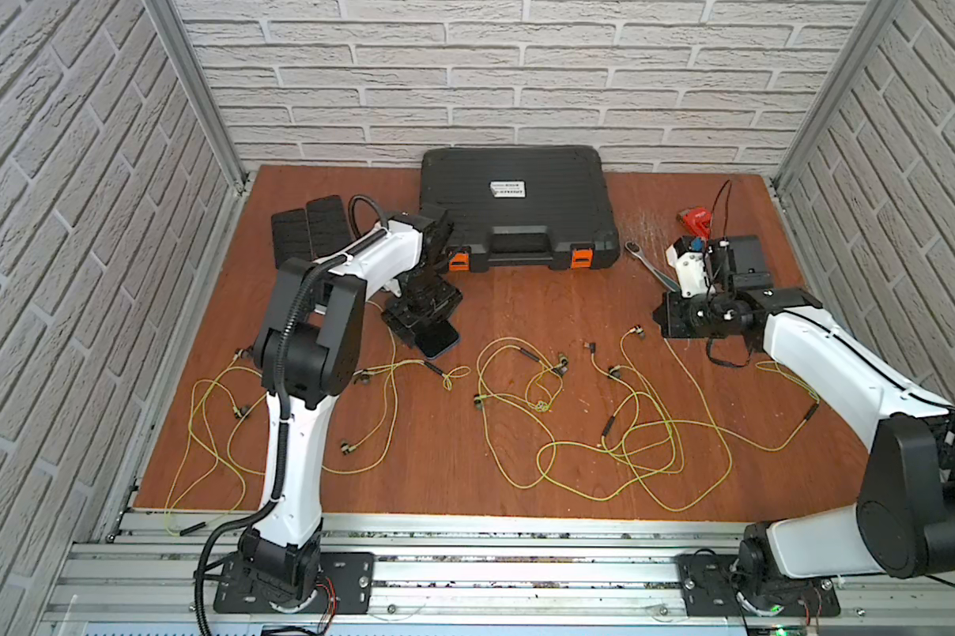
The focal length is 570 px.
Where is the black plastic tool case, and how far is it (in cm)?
(543, 200), 109.9 cm
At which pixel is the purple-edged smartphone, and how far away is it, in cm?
(291, 241), 111.2 cm
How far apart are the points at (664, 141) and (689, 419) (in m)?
0.575
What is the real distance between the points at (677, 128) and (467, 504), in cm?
82.3
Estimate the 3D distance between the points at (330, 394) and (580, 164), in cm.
75.0
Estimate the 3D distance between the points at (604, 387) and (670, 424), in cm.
11.4
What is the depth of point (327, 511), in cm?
82.7
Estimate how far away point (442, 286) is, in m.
0.941
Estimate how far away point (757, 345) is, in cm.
64.2
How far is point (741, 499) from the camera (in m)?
0.835
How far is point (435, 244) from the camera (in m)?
0.816
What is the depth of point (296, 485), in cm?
62.0
